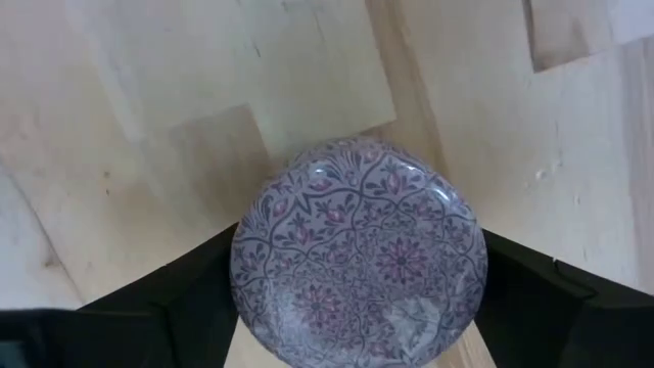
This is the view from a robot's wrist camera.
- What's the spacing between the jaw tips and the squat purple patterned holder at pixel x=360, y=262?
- 3.0 cm
